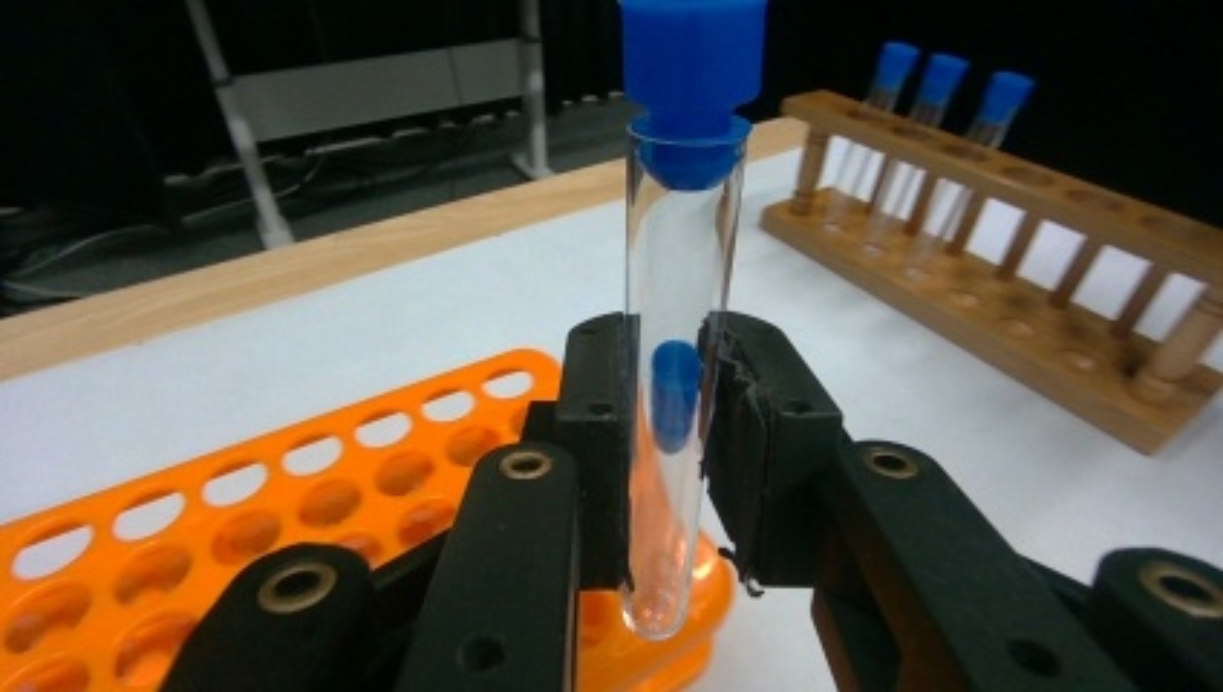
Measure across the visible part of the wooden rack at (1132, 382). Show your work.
True span ≈ 21.5 cm
Opposite edges: (789, 201), (1205, 349)
Span in pixels = √((1205 − 789)² + (349 − 201)²) = 442 px
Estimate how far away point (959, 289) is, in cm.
34.0
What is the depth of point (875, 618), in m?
0.069
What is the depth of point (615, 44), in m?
2.332
